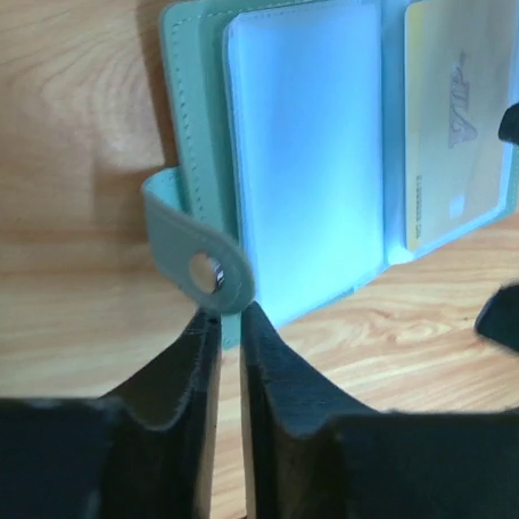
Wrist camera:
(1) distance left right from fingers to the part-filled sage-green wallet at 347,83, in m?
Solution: Right 0.035 meters.
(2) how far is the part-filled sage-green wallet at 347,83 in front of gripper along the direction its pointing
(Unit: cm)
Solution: 5.1 centimeters.
